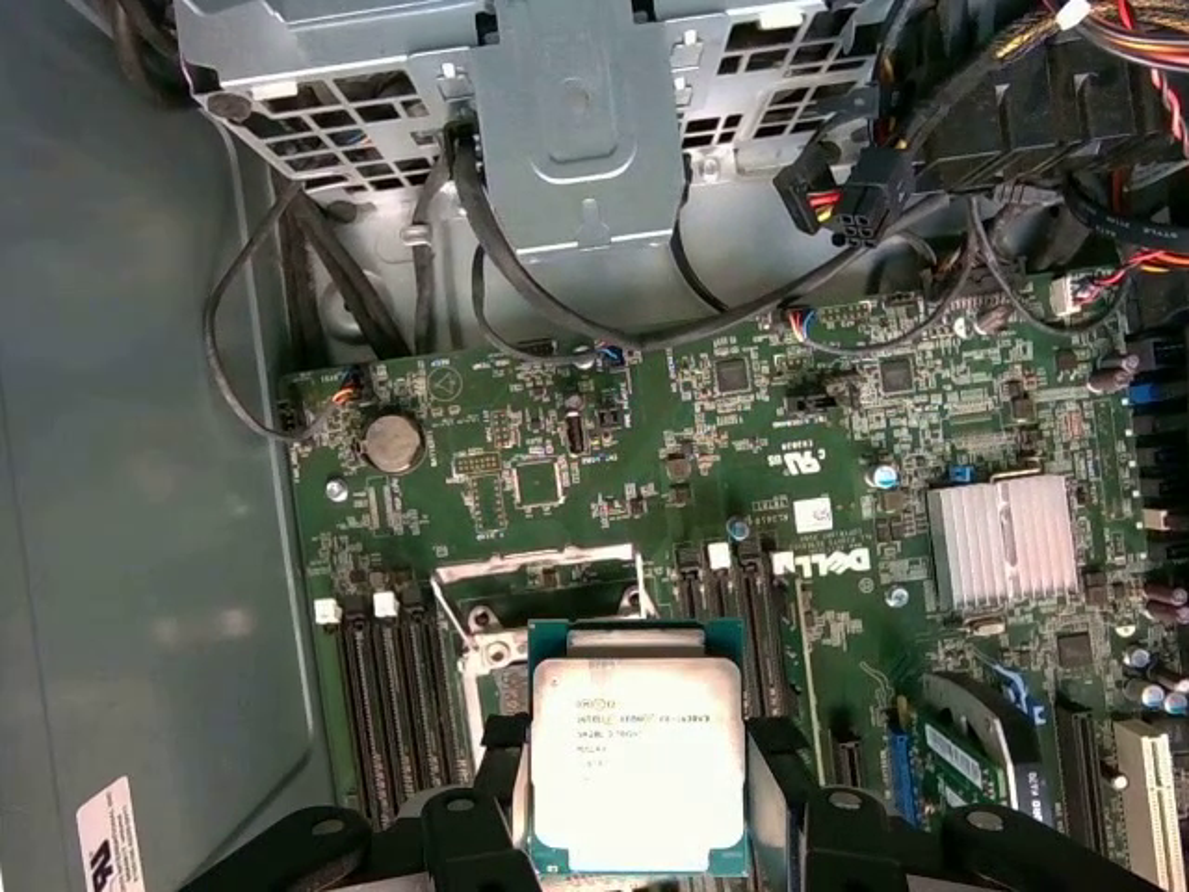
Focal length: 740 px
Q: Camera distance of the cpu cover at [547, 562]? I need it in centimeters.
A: Around 26.4 cm
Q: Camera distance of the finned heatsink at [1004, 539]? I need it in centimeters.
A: Around 25.3 cm
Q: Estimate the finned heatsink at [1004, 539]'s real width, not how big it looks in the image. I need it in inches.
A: Around 1.9 in
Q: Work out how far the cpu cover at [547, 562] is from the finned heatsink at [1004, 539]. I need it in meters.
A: Around 0.160 m
